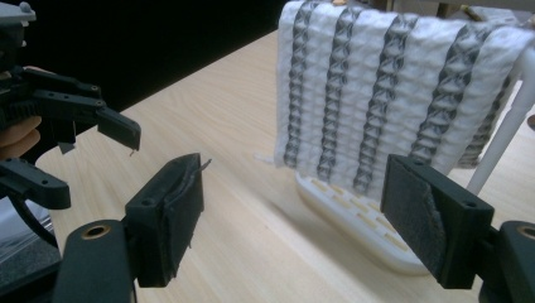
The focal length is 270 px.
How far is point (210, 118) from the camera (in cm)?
45.7
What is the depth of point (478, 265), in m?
0.067
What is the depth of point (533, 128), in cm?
32.6
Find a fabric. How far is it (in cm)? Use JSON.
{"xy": [394, 80], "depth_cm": 15.8}
